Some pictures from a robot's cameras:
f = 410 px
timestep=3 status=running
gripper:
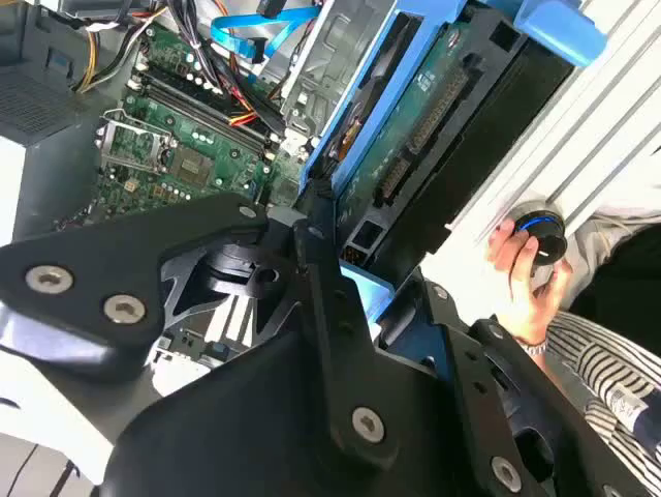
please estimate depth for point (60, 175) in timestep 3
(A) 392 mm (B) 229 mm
A
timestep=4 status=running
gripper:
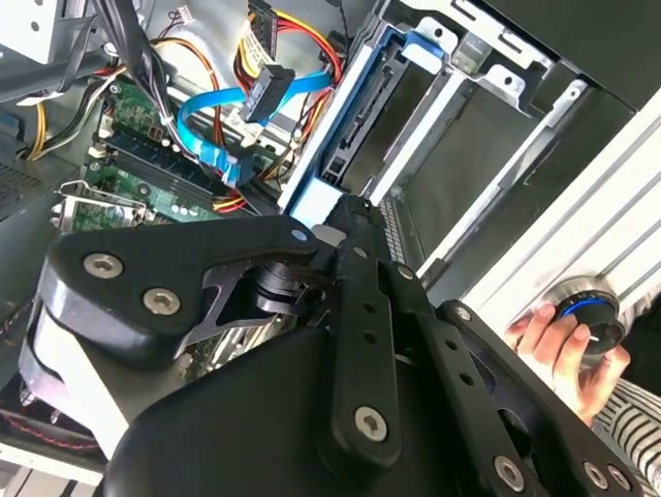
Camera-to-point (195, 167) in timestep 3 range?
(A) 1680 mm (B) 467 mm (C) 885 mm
B
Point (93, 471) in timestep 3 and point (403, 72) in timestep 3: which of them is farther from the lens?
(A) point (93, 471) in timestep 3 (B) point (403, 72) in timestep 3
B
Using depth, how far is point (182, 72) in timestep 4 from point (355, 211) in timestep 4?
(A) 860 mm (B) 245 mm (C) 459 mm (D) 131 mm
B
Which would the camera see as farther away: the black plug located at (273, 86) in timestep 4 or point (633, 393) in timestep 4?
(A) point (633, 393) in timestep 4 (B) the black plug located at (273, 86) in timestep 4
A
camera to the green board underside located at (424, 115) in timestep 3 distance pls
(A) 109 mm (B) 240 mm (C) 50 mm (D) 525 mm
A
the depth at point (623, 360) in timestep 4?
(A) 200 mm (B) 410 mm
B
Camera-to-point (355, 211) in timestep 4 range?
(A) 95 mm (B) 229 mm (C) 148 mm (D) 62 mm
C
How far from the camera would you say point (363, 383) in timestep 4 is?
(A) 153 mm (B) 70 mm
B
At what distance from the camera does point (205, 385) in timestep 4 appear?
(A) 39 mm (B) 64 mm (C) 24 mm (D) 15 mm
B
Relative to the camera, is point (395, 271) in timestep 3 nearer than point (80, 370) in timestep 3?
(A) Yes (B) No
B
